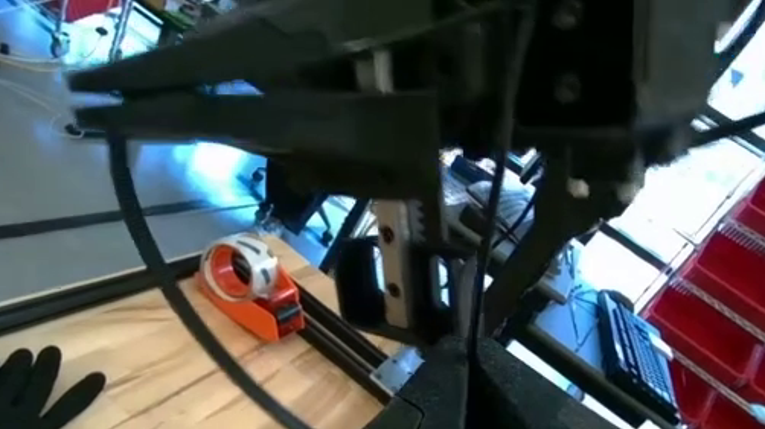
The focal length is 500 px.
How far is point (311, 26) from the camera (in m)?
0.122
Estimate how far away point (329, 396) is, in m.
0.663
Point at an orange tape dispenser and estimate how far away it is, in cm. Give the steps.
Location: (247, 286)
Edge pixels: (211, 245), (297, 331)
Apparent size = √((297 − 211)² + (331 − 245)²) = 122 px
Real size ≈ 17.0 cm
Distance from the camera = focal length × real size / apparent size = 500 × 17.0 / 122 = 69.7 cm
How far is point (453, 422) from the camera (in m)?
0.068
